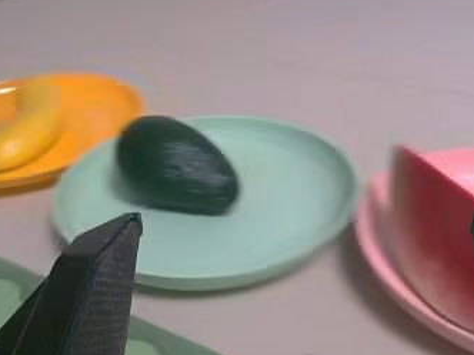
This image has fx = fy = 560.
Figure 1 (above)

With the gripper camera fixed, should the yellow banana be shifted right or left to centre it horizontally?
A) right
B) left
A)
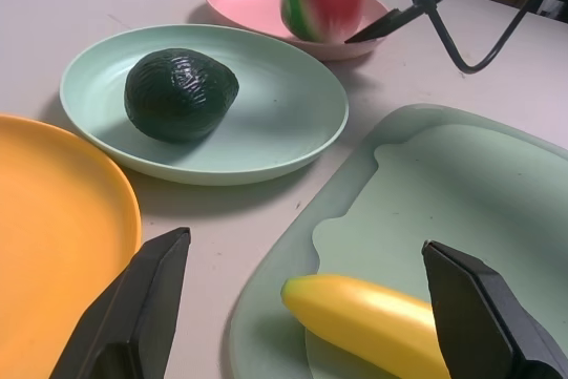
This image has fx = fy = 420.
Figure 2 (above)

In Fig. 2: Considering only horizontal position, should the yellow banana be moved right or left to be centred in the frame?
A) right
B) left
B)
